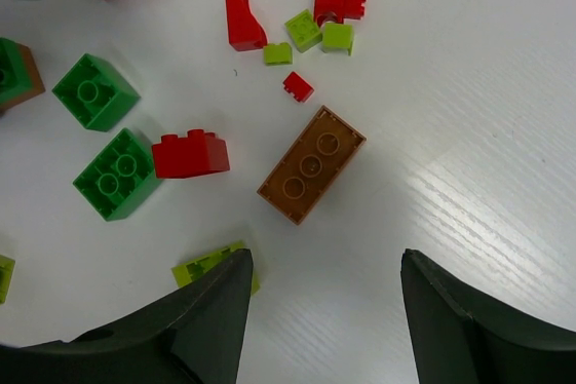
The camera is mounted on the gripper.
<question>Along the tool's pointing axis, how far past the tip is the lime brick @ (306,35)? I need it in inches. Roughly is fine.</question>
<answer>6 inches</answer>
<question>so is the green brick @ (93,91) left of the tool tip or what</question>
<answer>yes</answer>
<question>Should you shift left or right to be lined up with the lime brick @ (306,35)?</question>
<answer>left</answer>
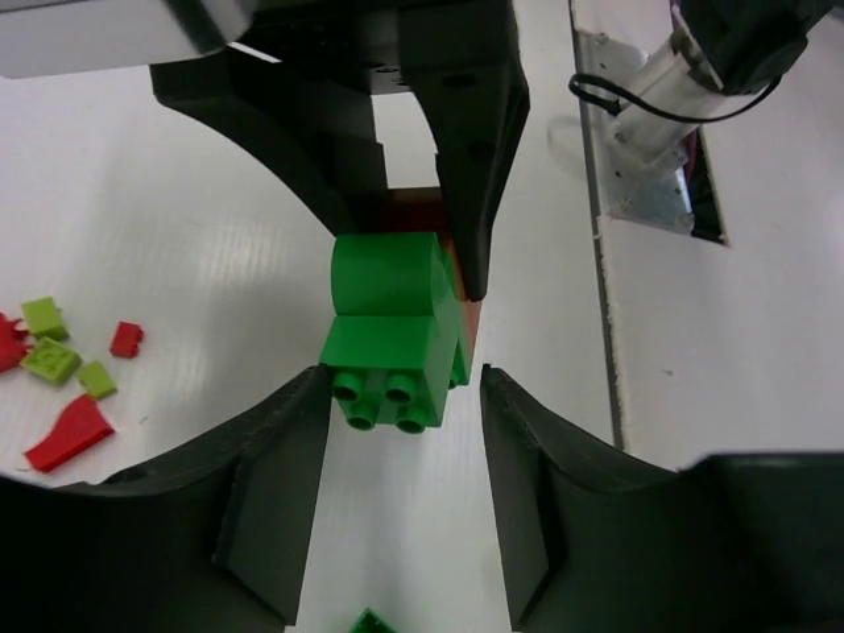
<question>Along the tool's pointing axis, how far past the tip is the green end brick @ (95,379)? I need it in inches. Roughly is fine.</question>
<answer>2 inches</answer>
<question>so is the green end brick @ (95,379) left of the tool tip or what</question>
<answer>yes</answer>
